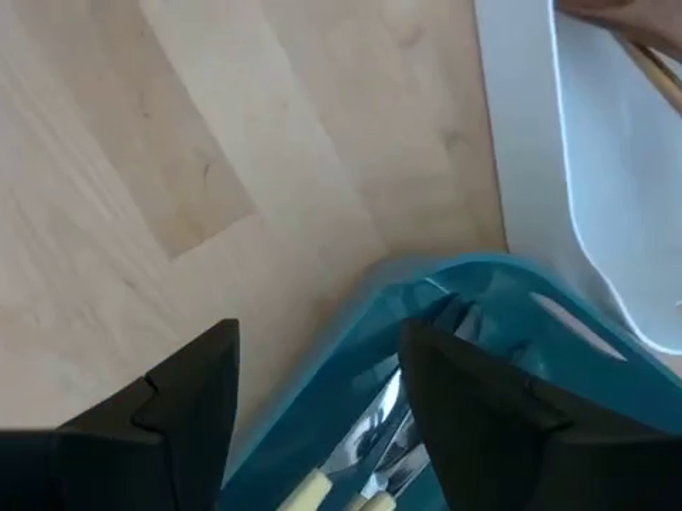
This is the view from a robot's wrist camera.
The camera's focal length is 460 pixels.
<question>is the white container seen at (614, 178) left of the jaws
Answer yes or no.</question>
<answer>No.</answer>
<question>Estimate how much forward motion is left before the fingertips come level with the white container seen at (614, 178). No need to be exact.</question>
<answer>Roughly 0.13 m ahead of the tips.</answer>
